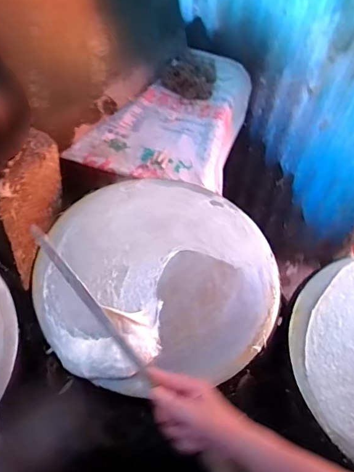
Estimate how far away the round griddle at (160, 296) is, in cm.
64.7
